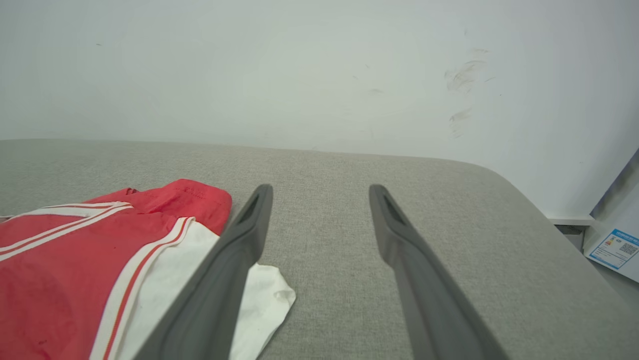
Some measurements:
Give me the difference in range between point (416, 57) and point (423, 279), the first being farther.
1. 66.3 centimetres
2. 45.6 centimetres
=> 2.
Tell me how far into the scene point (81, 80) sits, measured from the camera.
1. 38.2 centimetres
2. 58.8 centimetres
3. 138.7 centimetres
4. 90.3 centimetres
=> 2.
How much distance separates the camera from point (148, 125)?
1. 64.3 centimetres
2. 92.1 centimetres
=> 1.
For this image, determine the depth of point (340, 112).
1. 247.0 centimetres
2. 29.3 centimetres
3. 59.6 centimetres
4. 121.4 centimetres
=> 3.
What distance is there between point (340, 112) and point (77, 218)?
1. 50.9 centimetres
2. 90.1 centimetres
=> 1.
Point (77, 218): less than 50 centimetres from camera?
1. Yes
2. No
=> 1.
Tell me how far into the scene point (434, 92) sits, measured from the camera.
1. 55.8 centimetres
2. 113.1 centimetres
3. 79.4 centimetres
=> 1.
